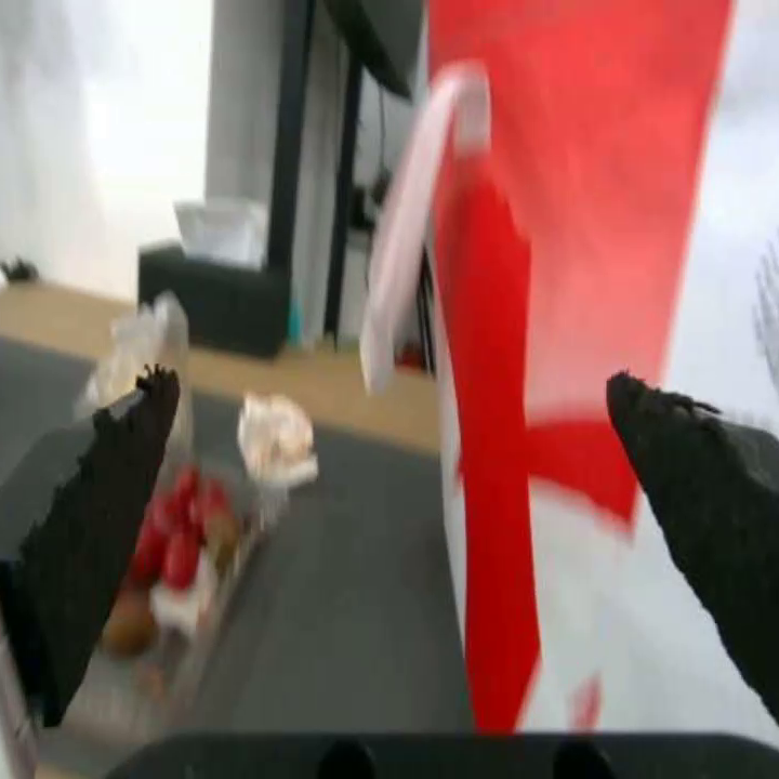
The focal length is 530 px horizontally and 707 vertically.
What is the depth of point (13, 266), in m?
0.927
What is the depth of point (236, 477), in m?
0.430
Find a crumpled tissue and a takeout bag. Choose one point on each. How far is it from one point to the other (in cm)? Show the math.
Crumpled tissue: pixel (279, 432), depth ≈ 48.6 cm
Takeout bag: pixel (590, 324), depth ≈ 18.3 cm
Offset across the image ≈ 15.7 cm
Depth offset = 48.6 - 18.3 = 30.3 cm
Total distance = √(offset across the image² + depth offset²) = √(15.7² + 30.3²) = 34.1 cm
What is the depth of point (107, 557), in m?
0.089
